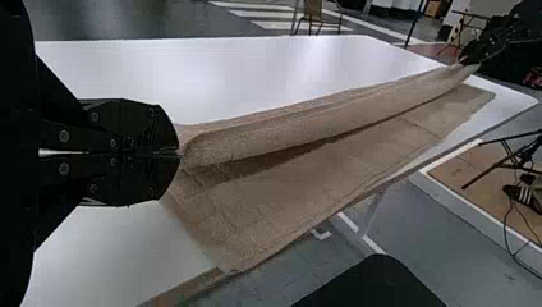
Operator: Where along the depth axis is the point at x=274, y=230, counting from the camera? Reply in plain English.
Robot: Relative to the camera, the point at x=274, y=230 sits at a depth of 24.6 cm.
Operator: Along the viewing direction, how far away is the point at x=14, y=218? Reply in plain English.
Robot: The distance from the camera to the point at x=14, y=218 comes out to 8.0 cm.
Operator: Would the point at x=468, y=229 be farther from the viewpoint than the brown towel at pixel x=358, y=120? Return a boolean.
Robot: True
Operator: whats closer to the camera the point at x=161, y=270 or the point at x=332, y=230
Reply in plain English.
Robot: Checking the point at x=161, y=270 against the point at x=332, y=230, the one with less depth is the point at x=161, y=270.
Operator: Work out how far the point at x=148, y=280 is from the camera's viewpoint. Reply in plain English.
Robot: The estimated depth of the point at x=148, y=280 from the camera is 19.6 cm.
